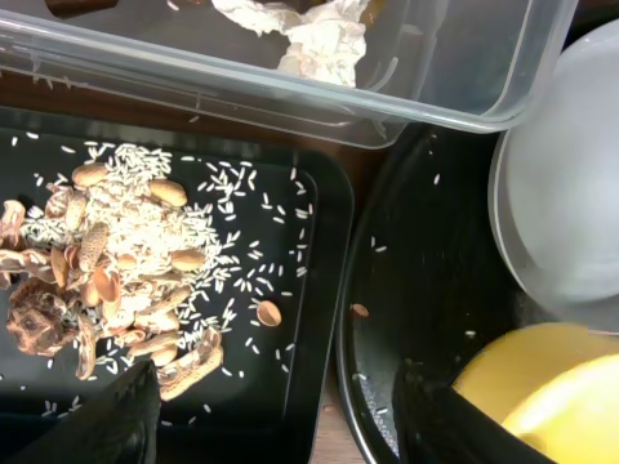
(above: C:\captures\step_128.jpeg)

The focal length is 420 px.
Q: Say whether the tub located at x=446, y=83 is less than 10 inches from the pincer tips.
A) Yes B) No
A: A)
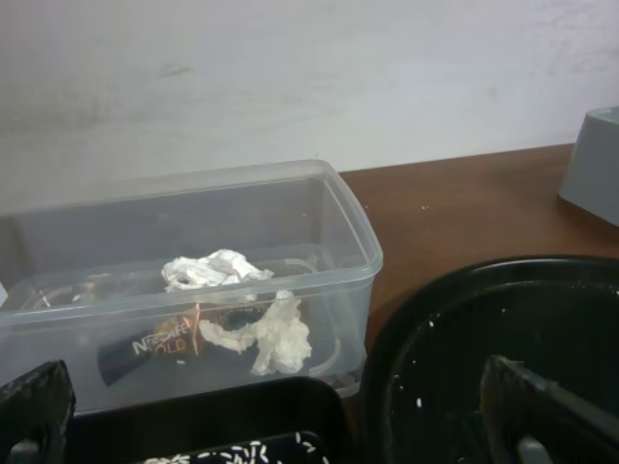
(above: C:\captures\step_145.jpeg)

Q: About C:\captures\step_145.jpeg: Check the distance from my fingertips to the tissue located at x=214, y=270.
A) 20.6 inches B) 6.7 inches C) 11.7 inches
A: C)
